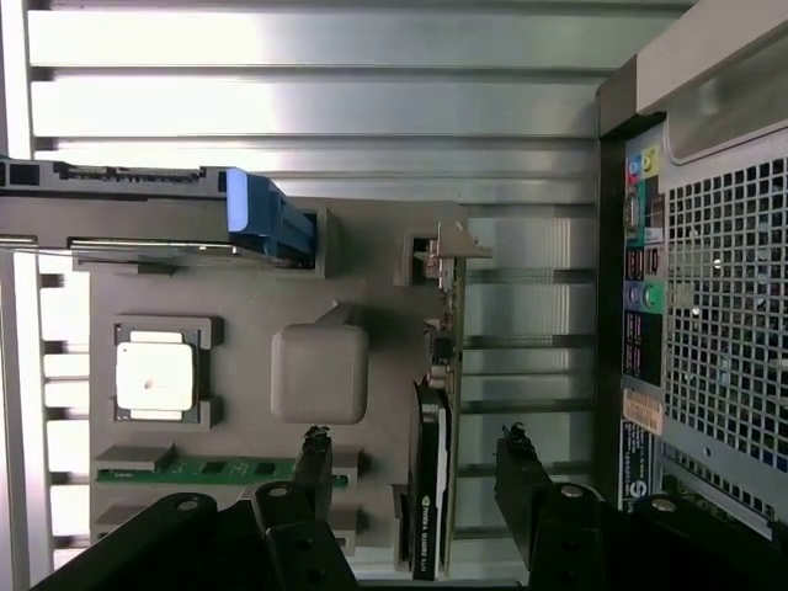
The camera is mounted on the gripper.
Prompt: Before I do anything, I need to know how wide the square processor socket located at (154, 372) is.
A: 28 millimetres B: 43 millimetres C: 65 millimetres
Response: B

